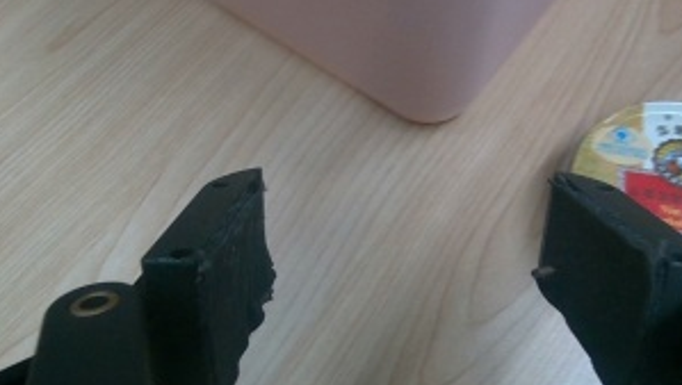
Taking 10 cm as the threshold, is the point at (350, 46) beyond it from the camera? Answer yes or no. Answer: Yes
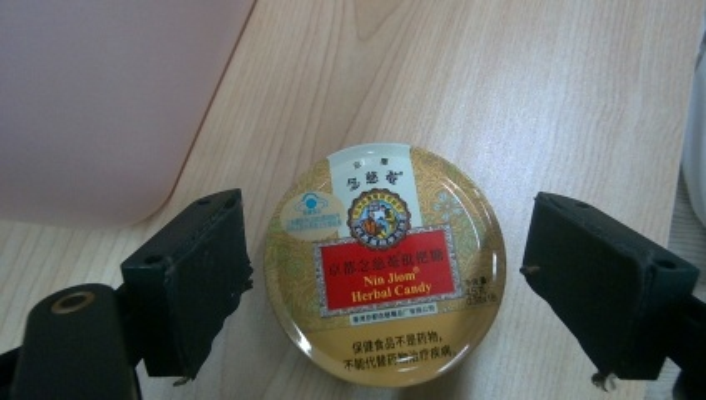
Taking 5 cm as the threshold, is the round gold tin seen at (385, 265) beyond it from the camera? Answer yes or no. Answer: Yes
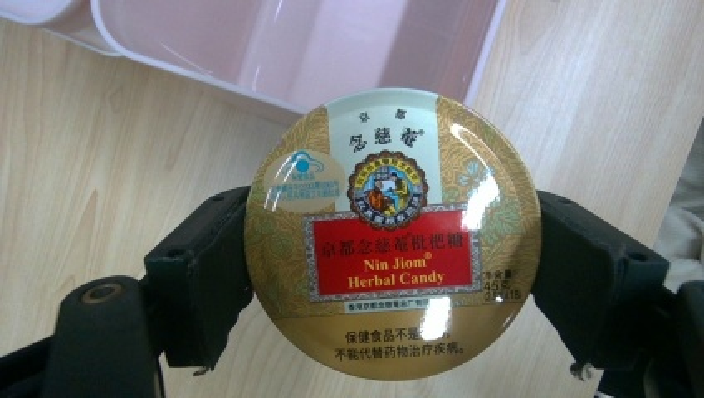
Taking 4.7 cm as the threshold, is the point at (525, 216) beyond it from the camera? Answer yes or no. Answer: Yes
